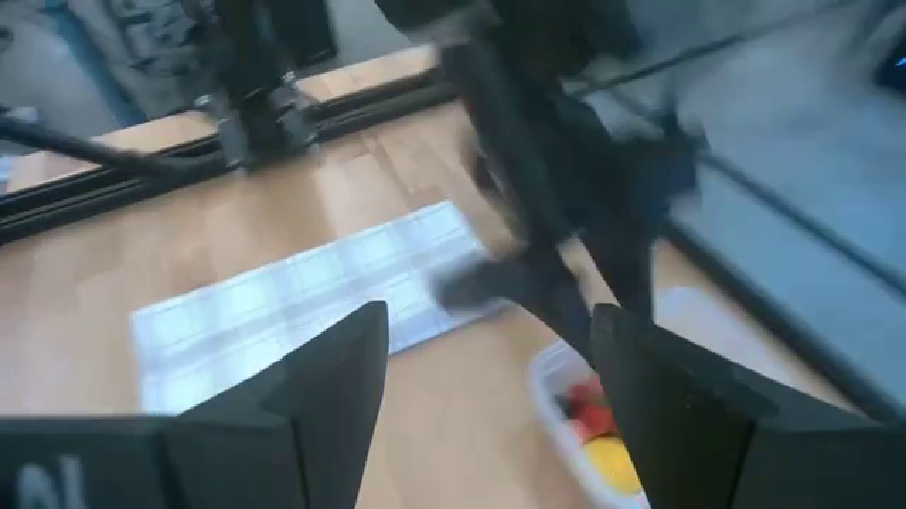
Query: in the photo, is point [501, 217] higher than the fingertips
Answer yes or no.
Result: yes
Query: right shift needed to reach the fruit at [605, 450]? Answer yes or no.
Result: yes
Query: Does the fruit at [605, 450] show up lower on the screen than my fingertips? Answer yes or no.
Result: yes
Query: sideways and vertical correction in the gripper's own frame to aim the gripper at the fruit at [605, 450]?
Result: right: 107mm; down: 211mm
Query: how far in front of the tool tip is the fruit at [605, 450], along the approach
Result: 181mm
